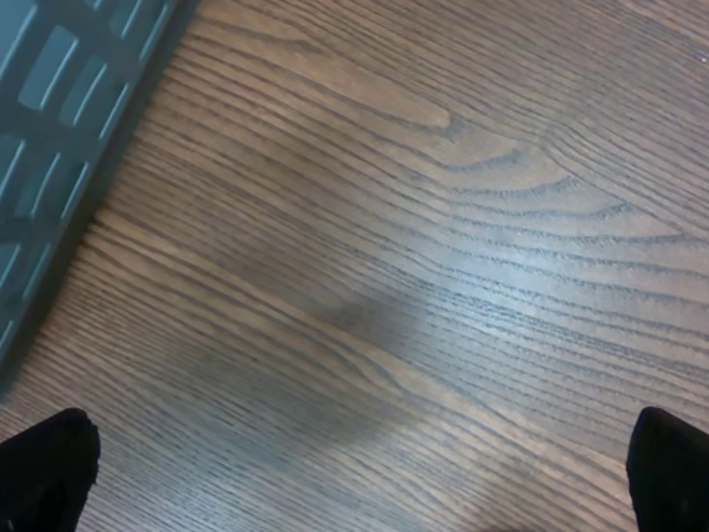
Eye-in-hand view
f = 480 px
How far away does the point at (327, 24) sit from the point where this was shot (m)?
roughly 0.241 meters
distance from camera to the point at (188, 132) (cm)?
roughly 24.1 centimeters
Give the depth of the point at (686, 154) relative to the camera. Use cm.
roughly 24.1 centimeters
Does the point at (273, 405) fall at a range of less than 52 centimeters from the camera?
yes
